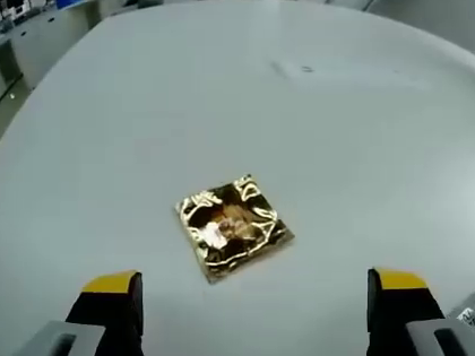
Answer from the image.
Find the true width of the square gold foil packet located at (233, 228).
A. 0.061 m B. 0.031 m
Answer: A
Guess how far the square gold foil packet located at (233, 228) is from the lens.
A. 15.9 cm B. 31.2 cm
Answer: A
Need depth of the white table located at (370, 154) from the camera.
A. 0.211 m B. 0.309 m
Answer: A
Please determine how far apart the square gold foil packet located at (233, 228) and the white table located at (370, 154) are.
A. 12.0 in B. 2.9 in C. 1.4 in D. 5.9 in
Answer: D
